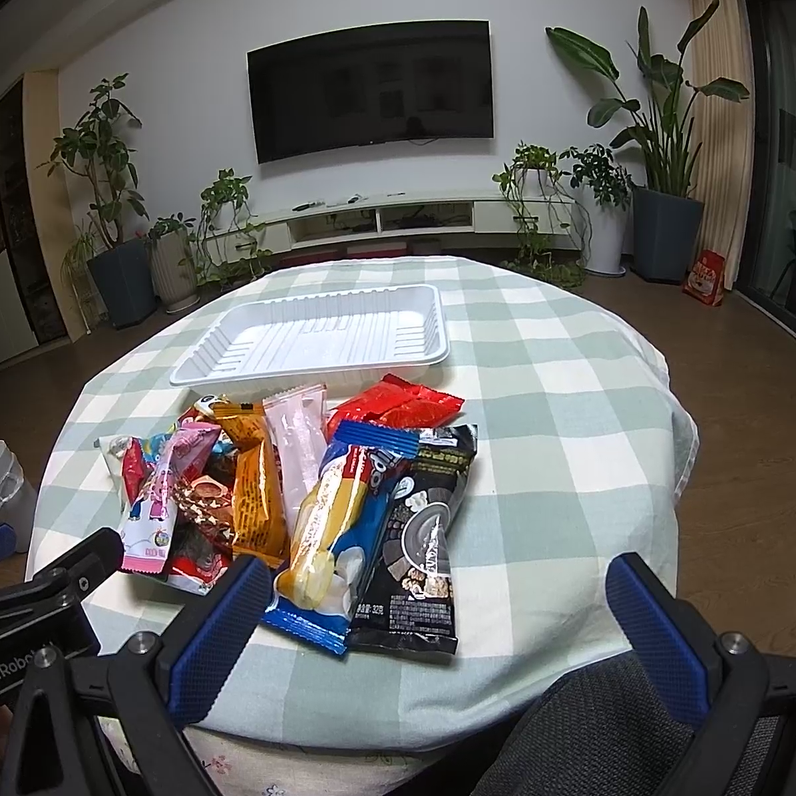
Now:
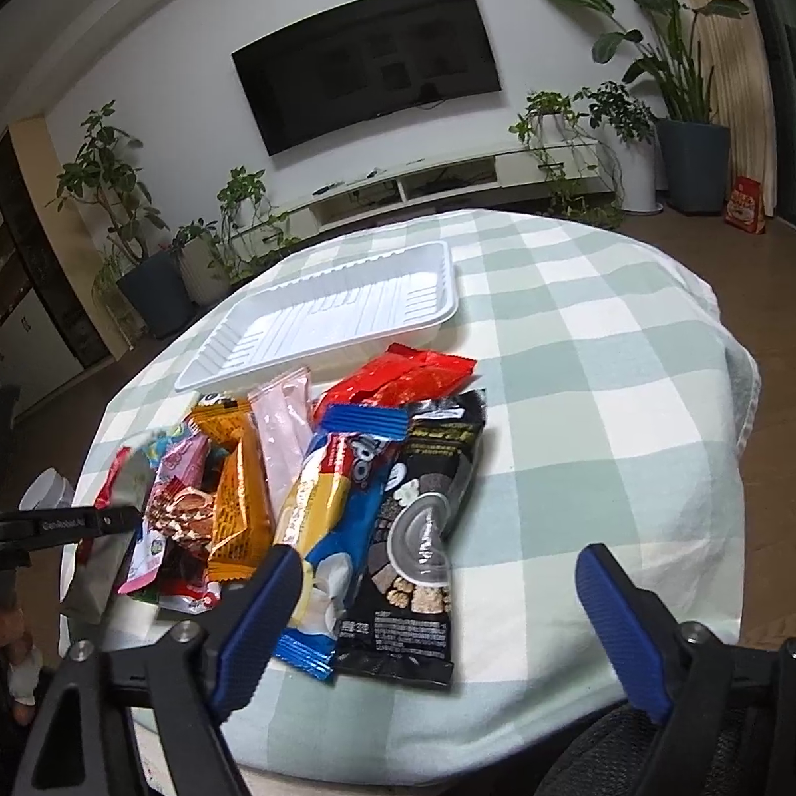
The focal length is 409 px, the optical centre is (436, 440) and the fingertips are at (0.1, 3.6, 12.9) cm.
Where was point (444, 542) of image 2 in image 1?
[445, 544]
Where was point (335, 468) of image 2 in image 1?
[355, 475]
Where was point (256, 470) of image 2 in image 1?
[273, 469]
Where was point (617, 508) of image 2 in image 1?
[580, 532]
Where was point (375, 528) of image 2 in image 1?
[387, 528]
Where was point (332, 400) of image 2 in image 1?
[344, 417]
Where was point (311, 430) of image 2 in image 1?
[325, 440]
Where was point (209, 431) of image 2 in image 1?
[228, 428]
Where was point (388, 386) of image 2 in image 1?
[392, 411]
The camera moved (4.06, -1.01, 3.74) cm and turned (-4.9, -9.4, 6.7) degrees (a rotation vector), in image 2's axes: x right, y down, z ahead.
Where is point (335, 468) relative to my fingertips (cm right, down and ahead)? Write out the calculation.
Match in image 1: (355, 475)
Lens distortion: small
With the camera's turn undone = (355, 475) rotated by (4.9, 9.4, -6.7) degrees = (426, 445)
Shift in x = 426 − 335 = 91 px
Pixels from centre = 426 − 436 = -10 px
Depth = (focal length × move right − pixels from centre × move ahead) / shift = (409 × 4.06 − (-10) × 3.74) / 91 = (1660.54 − (-37.4)) / 91 = 1697.94 / 91 = 18.7 cm
Right of the camera ≈ -4.8 cm
Down from the camera ≈ 1.3 cm
Offset = (right, down, depth) − fingertips = (-4.8, 1.3, 18.7) − (0.1, 3.6, 12.9) = (-4.9, -2.3, 5.8) cm
Between the fingers? no
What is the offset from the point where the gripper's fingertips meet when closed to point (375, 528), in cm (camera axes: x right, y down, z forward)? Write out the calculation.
Match in image 1: (387, 528)
Lens distortion: small
With the camera's turn undone = (387, 528) rotated by (4.9, 9.4, -6.7) degrees = (463, 493)
Shift in x = 463 − 375 = 88 px
Pixels from centre = 463 − 436 = 27 px
Depth = (focal length × move right − pixels from centre × move ahead) / shift = (409 × 4.06 − 27 × 3.74) / 88 = (1660.54 − 100.98) / 88 = 1559.56 / 88 = 17.7 cm
Right of the camera = (x − centre x) × depth / focal length = (375 − 436) × 17.7 / 409 = -2.6 cm
Down from the camera = (y − centre y) × depth / focal length = (528 − 440) × 17.7 / 409 = 3.8 cm
Offset = (right, down, depth) − fingertips = (-2.6, 3.8, 17.7) − (0.1, 3.6, 12.9) = (-2.7, 0.2, 4.8) cm
Between the fingers? no
